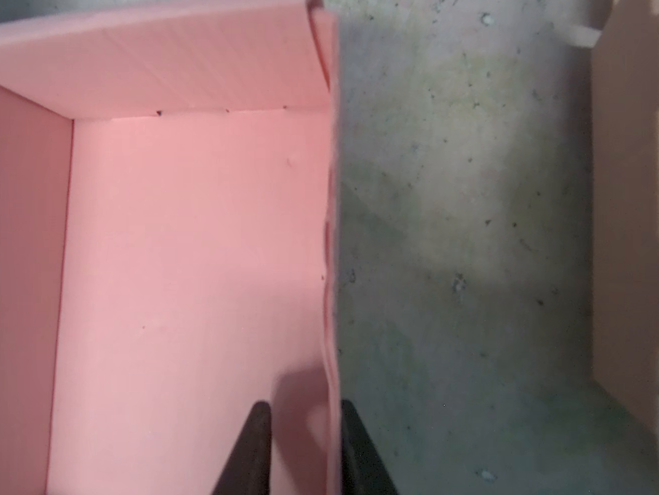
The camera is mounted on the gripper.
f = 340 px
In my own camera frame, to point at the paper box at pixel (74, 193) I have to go up.
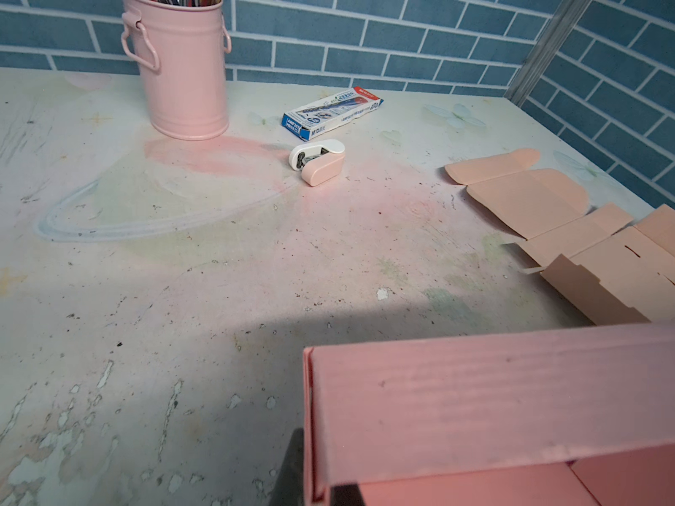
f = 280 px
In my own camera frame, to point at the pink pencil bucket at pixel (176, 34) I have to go up.
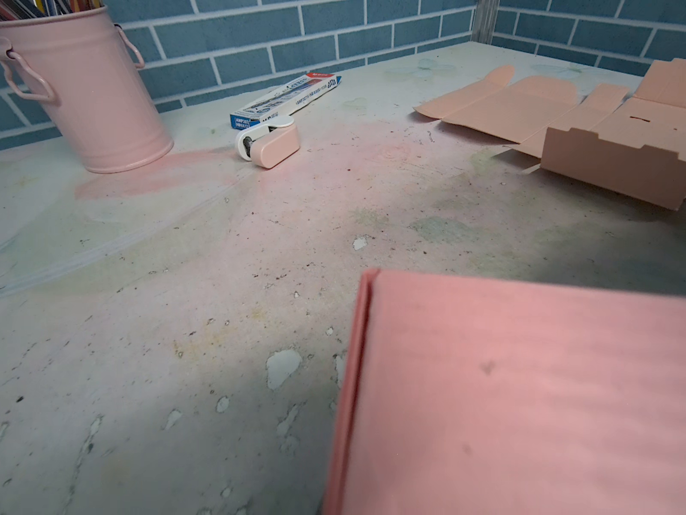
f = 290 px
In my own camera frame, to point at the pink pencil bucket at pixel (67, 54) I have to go up.
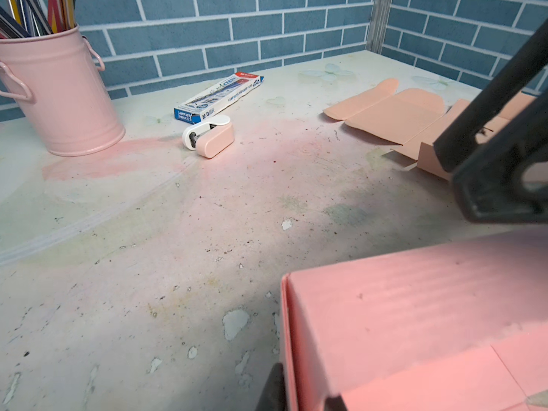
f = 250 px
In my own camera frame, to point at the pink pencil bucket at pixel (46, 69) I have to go up.
